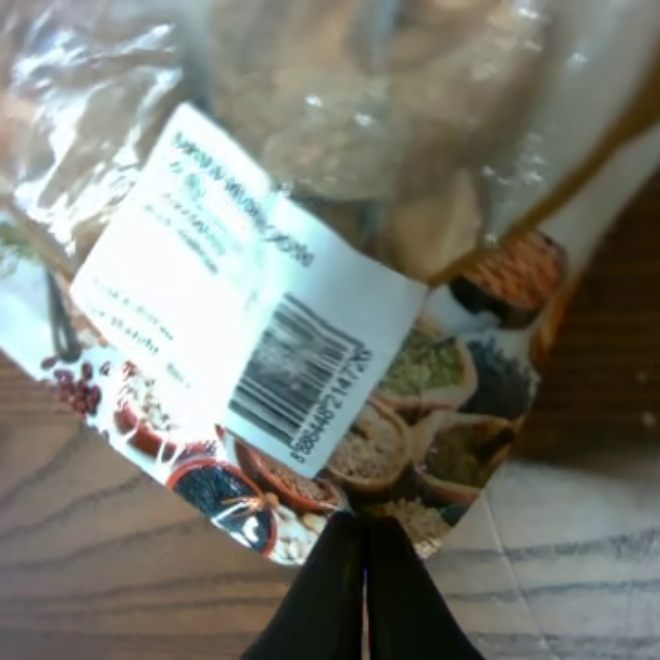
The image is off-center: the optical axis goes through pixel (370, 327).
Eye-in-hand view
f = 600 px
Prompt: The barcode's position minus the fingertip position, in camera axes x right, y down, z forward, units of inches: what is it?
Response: (-0.4, -1.1, -0.5)

